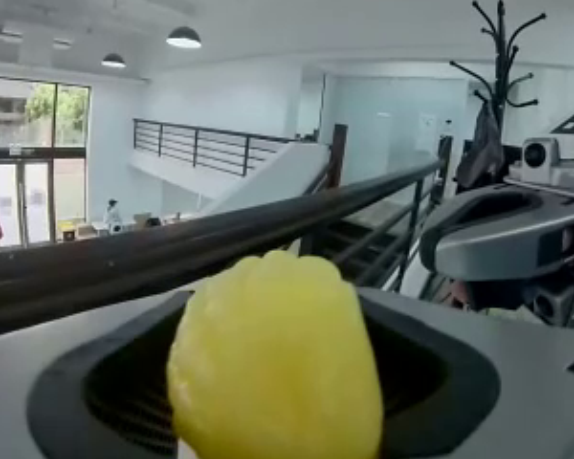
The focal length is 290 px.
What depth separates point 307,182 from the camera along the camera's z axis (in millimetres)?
3357

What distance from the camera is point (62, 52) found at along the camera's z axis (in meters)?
4.066

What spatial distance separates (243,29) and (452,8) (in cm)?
333.8

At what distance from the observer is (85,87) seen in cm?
507.0

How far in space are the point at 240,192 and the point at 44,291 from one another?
2.340 metres

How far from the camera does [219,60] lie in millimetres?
4602

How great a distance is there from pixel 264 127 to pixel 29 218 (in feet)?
19.560

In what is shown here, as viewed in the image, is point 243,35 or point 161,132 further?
point 161,132

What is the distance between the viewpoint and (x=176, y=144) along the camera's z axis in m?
5.611

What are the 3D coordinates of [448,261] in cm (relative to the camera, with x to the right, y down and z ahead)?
(8.2, 1.9, 14.3)

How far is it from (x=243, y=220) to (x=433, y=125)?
517.6 cm

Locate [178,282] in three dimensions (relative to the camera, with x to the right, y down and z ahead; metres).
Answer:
(-0.130, 0.068, 0.348)

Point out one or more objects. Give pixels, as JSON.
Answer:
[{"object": "corn cob", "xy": [278, 375]}]

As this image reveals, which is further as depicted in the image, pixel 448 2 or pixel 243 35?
pixel 243 35

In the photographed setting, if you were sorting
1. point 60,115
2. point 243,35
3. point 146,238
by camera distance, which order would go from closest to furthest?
point 146,238 < point 243,35 < point 60,115

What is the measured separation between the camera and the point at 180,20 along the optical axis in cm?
434.6

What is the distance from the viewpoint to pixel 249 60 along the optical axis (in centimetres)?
433.6

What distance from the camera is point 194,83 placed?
512.8 centimetres
